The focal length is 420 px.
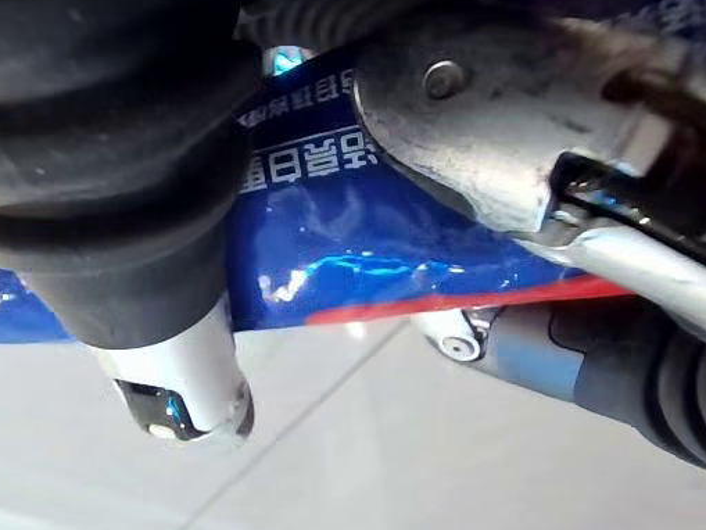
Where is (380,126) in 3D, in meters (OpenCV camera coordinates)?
(0.004, -0.023, 0.069)

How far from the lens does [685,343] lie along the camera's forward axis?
113 millimetres

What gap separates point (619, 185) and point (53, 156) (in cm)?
7.1

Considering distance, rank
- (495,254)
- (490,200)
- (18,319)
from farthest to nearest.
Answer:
(18,319) → (495,254) → (490,200)

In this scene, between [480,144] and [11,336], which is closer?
[480,144]

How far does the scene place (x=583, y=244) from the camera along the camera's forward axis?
0.065 m

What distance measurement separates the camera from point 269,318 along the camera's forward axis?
98 millimetres

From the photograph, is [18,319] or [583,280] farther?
[18,319]

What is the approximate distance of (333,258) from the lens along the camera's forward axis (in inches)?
3.50

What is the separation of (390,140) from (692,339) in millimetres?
94

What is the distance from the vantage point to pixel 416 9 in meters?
0.066

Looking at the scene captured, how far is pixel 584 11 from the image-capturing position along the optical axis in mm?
68

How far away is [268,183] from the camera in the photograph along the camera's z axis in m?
0.087

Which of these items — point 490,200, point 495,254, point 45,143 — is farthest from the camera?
point 495,254

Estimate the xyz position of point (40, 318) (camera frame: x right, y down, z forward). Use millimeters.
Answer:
(-92, 16, 115)

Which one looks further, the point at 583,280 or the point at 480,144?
the point at 583,280

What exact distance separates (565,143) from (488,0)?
0.088ft

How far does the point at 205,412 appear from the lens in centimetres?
9.6

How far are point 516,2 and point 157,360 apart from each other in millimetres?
90

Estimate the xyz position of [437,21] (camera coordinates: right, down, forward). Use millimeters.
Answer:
(12, -36, 63)

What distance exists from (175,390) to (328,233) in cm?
4.7

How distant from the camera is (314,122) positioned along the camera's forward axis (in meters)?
0.084

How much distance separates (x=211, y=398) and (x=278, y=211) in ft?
0.152
